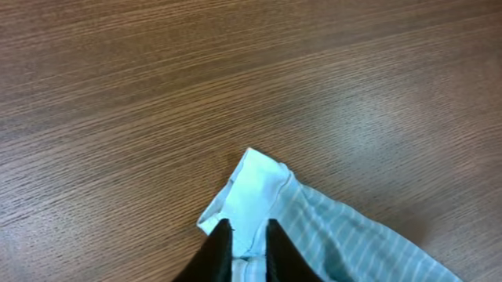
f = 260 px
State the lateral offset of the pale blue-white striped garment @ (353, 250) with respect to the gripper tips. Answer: right: 8.1 centimeters
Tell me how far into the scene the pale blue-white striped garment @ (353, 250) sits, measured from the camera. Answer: 19.9 centimeters
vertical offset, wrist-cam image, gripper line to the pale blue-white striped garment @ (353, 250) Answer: down: 9.2 centimeters
